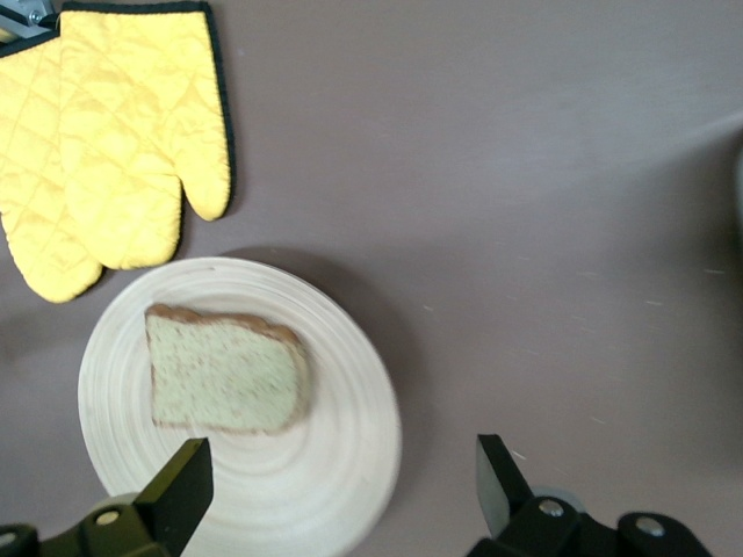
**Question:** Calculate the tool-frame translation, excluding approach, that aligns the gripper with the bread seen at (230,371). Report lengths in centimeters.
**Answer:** left: 11.5 cm and down: 4.8 cm

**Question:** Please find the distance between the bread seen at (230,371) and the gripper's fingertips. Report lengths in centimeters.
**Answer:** 26.3 cm

